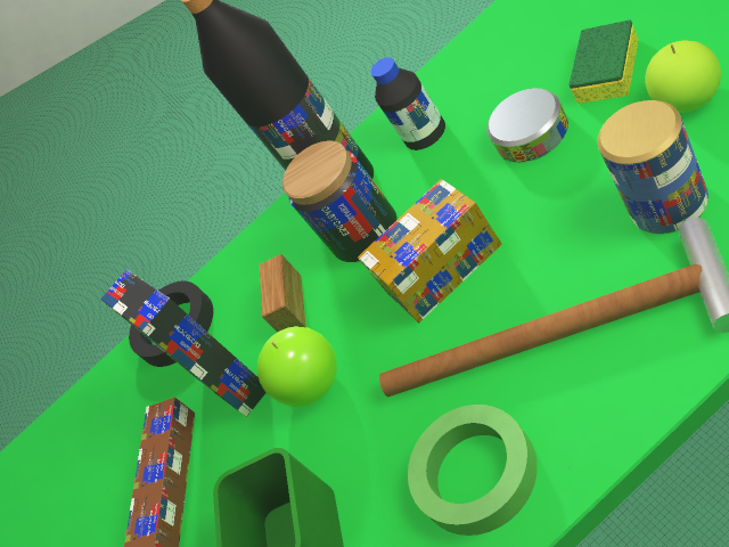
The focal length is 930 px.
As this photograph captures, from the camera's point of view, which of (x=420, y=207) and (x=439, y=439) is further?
(x=420, y=207)

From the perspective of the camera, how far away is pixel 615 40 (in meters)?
1.02

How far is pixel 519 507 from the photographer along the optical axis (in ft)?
2.56

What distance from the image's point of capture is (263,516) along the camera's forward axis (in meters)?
0.90

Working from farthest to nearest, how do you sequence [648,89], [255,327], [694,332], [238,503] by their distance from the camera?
[255,327]
[648,89]
[238,503]
[694,332]

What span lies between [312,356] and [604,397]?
28.5 centimetres

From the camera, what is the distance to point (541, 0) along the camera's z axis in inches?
46.38

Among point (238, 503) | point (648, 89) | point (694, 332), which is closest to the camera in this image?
point (694, 332)

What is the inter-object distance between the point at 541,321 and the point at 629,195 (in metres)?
0.14

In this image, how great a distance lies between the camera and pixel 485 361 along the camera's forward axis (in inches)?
34.39

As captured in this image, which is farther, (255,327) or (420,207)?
(255,327)

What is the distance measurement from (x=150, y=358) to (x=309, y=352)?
27.5cm

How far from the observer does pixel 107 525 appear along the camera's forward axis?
39.77 inches

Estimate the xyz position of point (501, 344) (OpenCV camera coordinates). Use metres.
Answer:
(0.127, 0.066, 0.863)

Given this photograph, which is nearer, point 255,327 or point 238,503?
point 238,503

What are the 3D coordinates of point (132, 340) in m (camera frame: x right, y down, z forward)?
(-0.285, 0.082, 1.141)

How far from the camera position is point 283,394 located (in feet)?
3.04

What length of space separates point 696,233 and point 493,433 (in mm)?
253

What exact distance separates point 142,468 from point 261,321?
21.4 centimetres

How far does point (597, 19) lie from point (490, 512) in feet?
2.05

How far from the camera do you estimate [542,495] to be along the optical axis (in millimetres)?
780

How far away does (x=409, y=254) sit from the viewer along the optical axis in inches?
36.30

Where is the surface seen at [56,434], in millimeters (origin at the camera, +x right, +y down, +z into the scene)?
(-380, 199, 1146)
